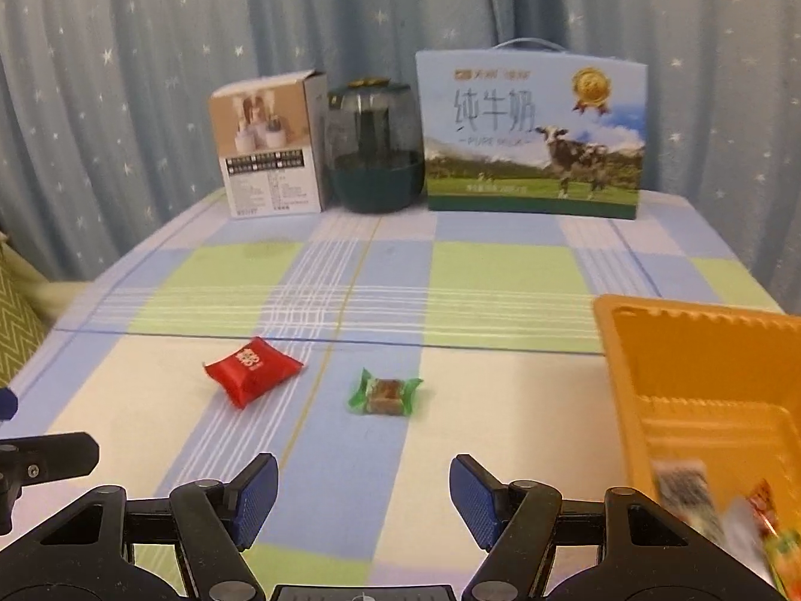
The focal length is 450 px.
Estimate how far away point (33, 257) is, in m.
1.059
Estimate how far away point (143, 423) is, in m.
0.313
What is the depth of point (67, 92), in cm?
75.9
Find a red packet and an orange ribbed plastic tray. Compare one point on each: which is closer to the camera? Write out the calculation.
Red packet: pixel (255, 370), depth ≈ 31.1 cm
Orange ribbed plastic tray: pixel (741, 391), depth ≈ 24.1 cm
Depths: 24.1 < 31.1
Closer to the camera: orange ribbed plastic tray
